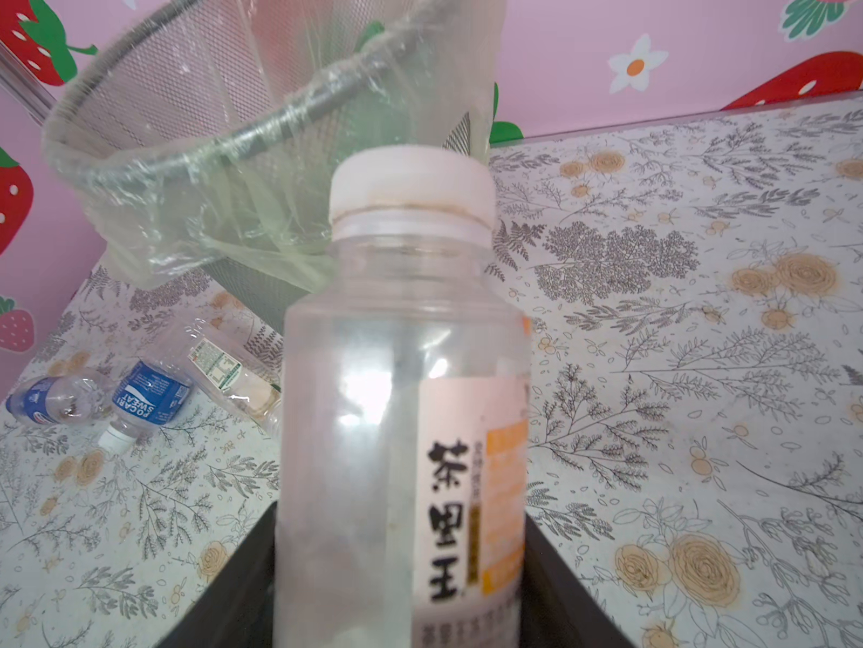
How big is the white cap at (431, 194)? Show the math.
True size ≈ 3.5 cm
Edge pixels: (330, 190), (495, 198)
Size in the image = √((495 − 330)² + (198 − 190)²) = 165 px
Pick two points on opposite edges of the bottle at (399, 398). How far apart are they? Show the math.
True size ≈ 4.7 cm
Edge pixels: (284, 394), (526, 404)
Size in the image = √((526 − 284)² + (404 − 394)²) = 242 px
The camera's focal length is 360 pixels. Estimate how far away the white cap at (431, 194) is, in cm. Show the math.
Depth = focal length × true size / size in the image = 360 × 3.5 / 165 = 7.6 cm
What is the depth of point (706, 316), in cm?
33.3
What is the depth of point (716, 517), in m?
0.261
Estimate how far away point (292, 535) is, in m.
0.071
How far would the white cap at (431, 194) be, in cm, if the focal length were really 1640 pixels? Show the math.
Depth = focal length × true size / size in the image = 1640 × 3.5 / 165 = 34.8 cm
